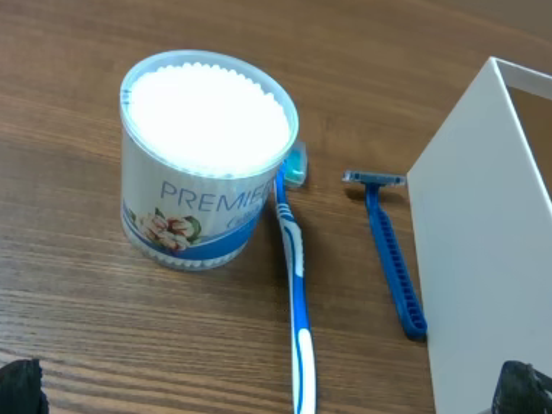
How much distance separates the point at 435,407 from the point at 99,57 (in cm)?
31.6

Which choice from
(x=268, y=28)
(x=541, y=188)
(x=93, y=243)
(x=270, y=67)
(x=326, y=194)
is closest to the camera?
(x=541, y=188)

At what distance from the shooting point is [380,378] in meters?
0.241

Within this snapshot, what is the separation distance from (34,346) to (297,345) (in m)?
0.121

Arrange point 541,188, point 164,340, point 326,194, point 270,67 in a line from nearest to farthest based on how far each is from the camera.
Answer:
point 541,188
point 164,340
point 326,194
point 270,67

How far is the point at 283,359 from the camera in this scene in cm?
23.3

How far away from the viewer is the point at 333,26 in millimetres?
470

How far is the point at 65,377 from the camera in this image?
20.0 centimetres

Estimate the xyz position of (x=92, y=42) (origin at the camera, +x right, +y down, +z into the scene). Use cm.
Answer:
(-13.7, -12.2, 35.1)

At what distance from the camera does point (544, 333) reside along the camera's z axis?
0.178 m

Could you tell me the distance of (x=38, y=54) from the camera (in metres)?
0.327

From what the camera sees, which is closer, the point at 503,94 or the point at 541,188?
the point at 541,188

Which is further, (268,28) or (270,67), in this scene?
(268,28)

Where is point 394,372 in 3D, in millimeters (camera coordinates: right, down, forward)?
(62, 87, 244)

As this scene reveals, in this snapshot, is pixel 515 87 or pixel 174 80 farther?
pixel 515 87

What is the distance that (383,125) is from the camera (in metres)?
0.384

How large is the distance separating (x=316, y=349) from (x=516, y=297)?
98 millimetres

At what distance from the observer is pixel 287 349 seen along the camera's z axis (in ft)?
0.776

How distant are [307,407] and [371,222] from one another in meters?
0.133

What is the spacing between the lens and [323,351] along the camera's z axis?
9.52 inches

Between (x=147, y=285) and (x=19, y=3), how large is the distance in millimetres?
264

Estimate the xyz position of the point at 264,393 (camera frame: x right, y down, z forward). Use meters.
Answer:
(-0.005, 0.088, 0.220)

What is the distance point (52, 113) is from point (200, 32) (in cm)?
15.7
